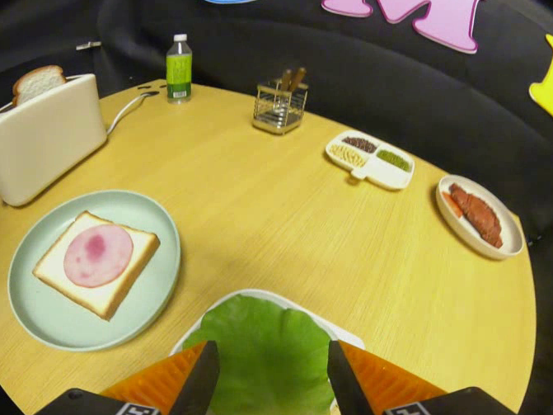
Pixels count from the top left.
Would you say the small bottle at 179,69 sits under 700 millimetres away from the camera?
yes
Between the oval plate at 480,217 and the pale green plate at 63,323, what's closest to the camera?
pale green plate
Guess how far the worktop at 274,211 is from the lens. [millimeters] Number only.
317
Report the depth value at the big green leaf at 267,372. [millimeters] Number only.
152
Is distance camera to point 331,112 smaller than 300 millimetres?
no
